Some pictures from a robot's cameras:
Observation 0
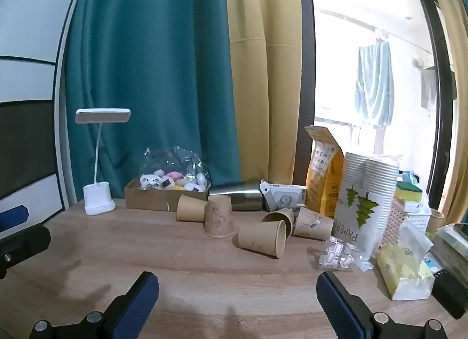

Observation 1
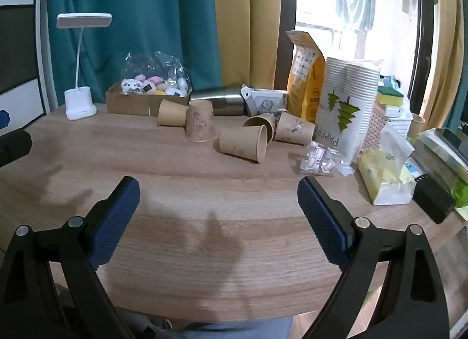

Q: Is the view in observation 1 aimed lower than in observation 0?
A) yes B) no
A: A
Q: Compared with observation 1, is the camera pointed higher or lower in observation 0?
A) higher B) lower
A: A
